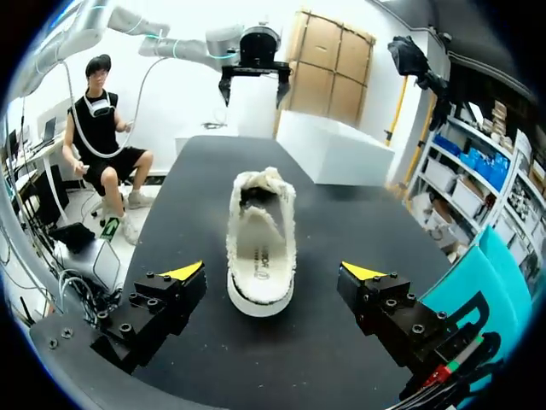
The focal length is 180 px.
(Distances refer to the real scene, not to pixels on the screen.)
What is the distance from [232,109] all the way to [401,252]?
150.8 cm

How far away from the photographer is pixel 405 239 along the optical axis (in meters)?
0.34

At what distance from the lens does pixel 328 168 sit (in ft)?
1.50

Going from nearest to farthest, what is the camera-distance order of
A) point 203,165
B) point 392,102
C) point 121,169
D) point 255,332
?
point 255,332
point 203,165
point 121,169
point 392,102

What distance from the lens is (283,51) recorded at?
112.3cm

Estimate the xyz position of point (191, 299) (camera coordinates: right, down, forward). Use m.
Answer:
(-0.050, 0.058, 0.089)

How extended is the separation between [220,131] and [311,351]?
141.5 centimetres

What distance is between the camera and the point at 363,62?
1165 millimetres

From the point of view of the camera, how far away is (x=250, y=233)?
0.22m

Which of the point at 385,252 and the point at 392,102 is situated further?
the point at 392,102

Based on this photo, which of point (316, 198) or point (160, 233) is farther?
point (316, 198)

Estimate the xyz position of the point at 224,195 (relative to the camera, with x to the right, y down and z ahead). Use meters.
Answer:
(-0.101, -0.016, 0.357)

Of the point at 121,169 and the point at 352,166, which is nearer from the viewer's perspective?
the point at 352,166

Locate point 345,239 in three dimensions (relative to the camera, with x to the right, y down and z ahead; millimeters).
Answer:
(132, 68, 312)

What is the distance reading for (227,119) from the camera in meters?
1.38

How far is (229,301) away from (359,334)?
0.17m

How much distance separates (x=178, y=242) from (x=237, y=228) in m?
0.11

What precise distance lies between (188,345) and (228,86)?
0.38m

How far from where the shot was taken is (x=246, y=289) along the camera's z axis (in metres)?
0.17

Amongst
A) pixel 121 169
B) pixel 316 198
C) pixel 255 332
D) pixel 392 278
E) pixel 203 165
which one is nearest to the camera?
pixel 392 278

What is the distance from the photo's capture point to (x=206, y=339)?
0.451 ft

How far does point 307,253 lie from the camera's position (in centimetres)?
27.2

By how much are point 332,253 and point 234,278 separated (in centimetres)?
17.2
